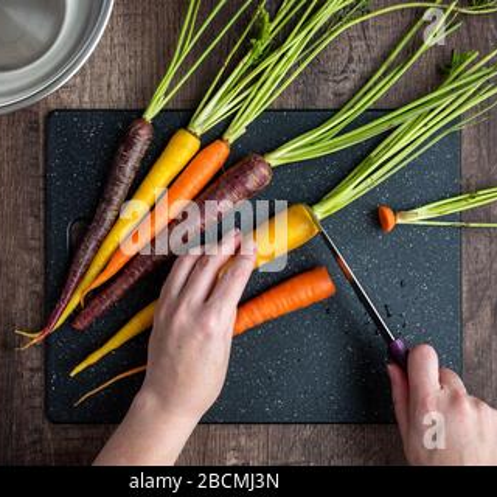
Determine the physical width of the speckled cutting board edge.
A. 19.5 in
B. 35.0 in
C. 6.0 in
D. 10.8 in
D
